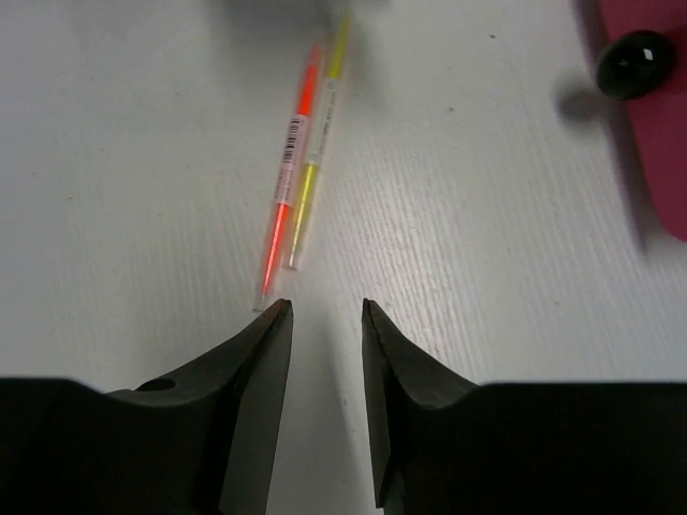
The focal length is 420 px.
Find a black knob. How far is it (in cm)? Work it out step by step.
Location: (638, 63)
Edges: (621, 37), (649, 91)
Span in pixels = √((649 - 621)² + (91 - 37)²) = 61 px
Actual span ≈ 2.9 cm
Distance = focal length · actual span / span in pixels = 420 · 2.9 / 61 = 20.0 cm
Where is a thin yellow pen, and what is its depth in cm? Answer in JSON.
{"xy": [325, 109], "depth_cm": 22.6}
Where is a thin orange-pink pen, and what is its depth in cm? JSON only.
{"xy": [296, 138], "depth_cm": 22.2}
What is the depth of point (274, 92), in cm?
22.7
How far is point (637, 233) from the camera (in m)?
0.223
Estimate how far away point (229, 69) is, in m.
0.228
